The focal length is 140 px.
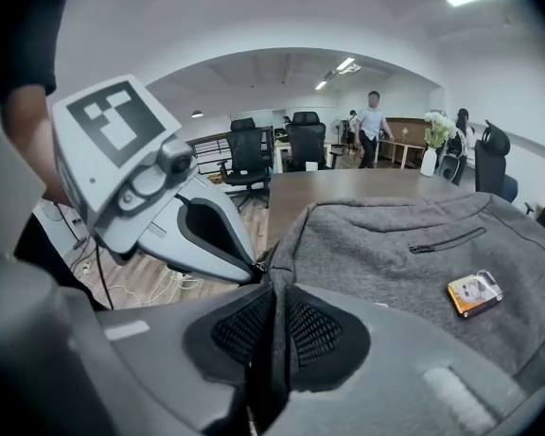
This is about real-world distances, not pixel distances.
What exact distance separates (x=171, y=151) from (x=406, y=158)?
4.179m

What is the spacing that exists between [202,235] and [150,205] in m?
0.064

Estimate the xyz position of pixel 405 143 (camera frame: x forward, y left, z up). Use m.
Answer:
(2.285, -3.047, 1.712)

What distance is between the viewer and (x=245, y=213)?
173.2 cm

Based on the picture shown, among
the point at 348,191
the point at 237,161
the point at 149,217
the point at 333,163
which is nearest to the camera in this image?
the point at 149,217

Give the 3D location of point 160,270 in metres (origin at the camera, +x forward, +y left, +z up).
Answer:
(1.153, 1.085, -0.507)

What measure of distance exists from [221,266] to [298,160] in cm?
172.9

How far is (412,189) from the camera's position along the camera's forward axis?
0.327 meters

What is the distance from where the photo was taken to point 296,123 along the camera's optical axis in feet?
4.967

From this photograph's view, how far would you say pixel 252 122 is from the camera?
5.327ft

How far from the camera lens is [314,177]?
0.471 m

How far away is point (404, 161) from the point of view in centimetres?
232.3

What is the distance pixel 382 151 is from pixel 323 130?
330.6 cm

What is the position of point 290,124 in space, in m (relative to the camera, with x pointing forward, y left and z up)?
(1.521, -0.214, 1.129)

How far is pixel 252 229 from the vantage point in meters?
1.465

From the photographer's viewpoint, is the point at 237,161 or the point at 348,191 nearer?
the point at 348,191

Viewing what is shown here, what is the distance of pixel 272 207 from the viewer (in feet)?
1.074

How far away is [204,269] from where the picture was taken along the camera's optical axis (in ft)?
0.343

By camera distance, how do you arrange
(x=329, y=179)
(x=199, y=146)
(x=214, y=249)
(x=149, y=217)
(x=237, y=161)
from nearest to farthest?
(x=149, y=217), (x=214, y=249), (x=329, y=179), (x=237, y=161), (x=199, y=146)

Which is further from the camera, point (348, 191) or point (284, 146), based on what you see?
point (284, 146)

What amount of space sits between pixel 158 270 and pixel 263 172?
158.0 centimetres

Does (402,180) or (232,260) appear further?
(402,180)

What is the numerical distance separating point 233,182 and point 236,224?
62.05 inches
